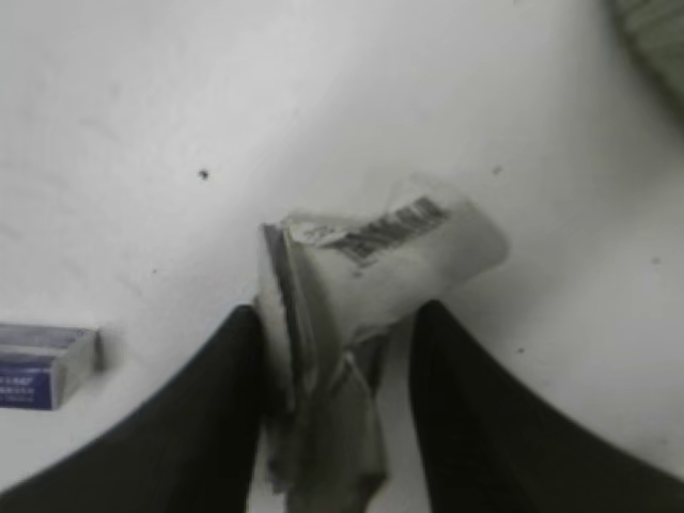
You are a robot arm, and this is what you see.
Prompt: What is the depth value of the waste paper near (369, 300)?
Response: About 4.1 in.

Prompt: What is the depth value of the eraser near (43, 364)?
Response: About 4.2 in.

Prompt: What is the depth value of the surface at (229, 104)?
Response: About 4.2 in.

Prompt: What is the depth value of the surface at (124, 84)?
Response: About 4.2 in.

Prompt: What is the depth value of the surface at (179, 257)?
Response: About 4.5 in.

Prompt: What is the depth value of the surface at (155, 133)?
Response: About 4.3 in.

